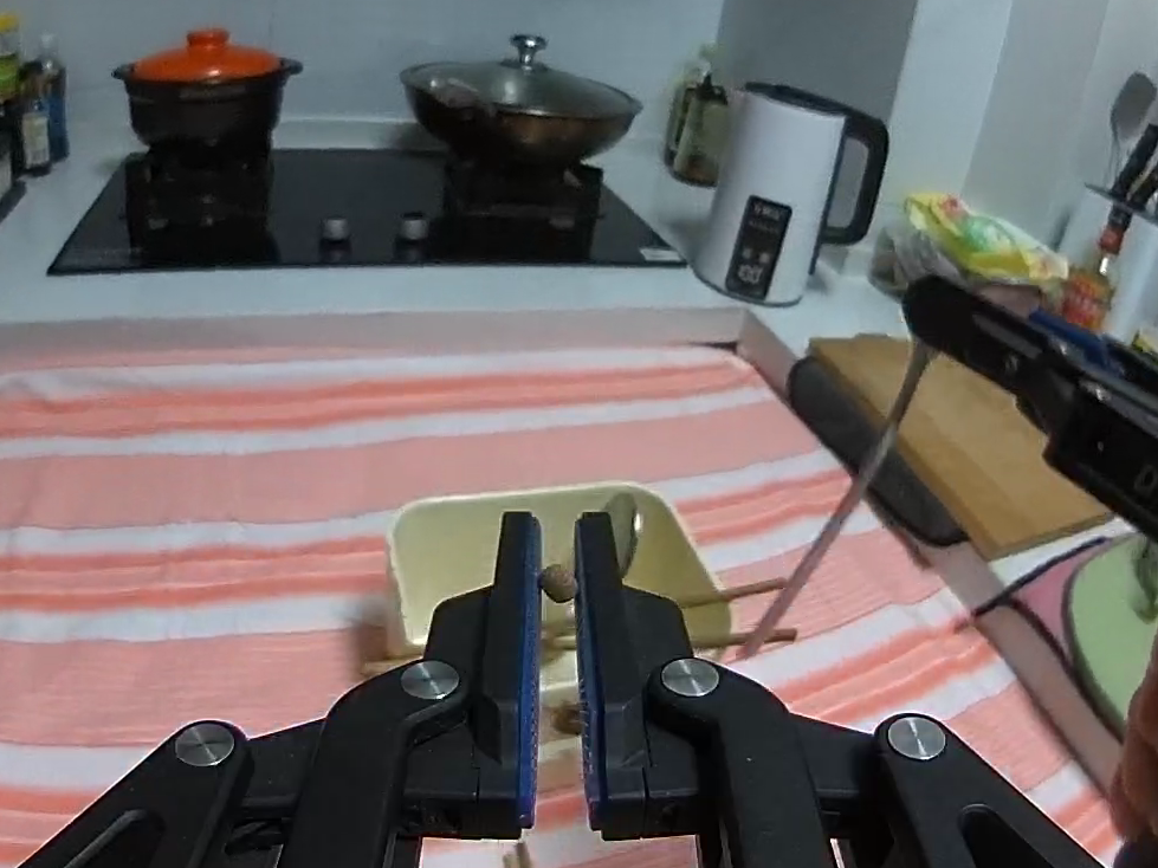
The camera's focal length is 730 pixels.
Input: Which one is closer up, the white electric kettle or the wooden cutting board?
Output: the wooden cutting board
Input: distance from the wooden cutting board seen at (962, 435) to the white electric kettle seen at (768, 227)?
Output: 31.5 centimeters
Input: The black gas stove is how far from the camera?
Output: 88.3 centimeters
